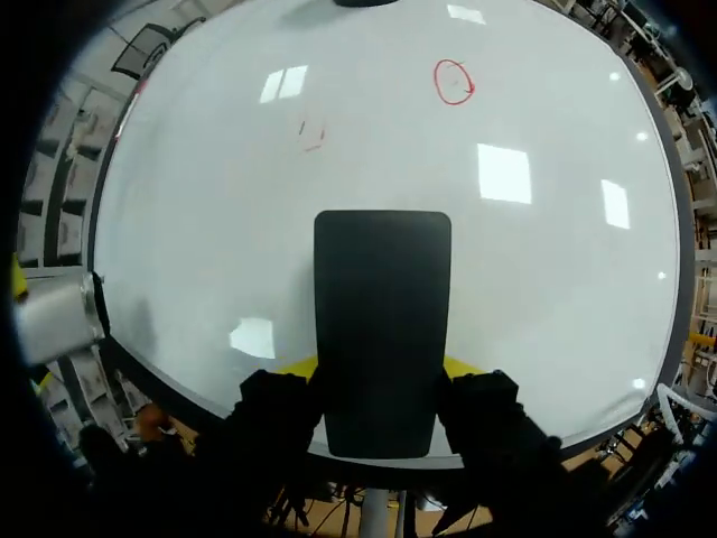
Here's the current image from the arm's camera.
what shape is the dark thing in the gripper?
Rectangle with rounded corners

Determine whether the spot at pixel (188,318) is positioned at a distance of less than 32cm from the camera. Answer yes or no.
yes

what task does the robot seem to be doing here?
It looks like it's wiping marker off a white surface with a dark block held in the gripper.

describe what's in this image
A fisheye view of a gripper holding a dark rectangular block over a glossy white surface with some red marker marks, with a cluttered room around the edges.

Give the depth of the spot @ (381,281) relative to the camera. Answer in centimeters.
8.0cm

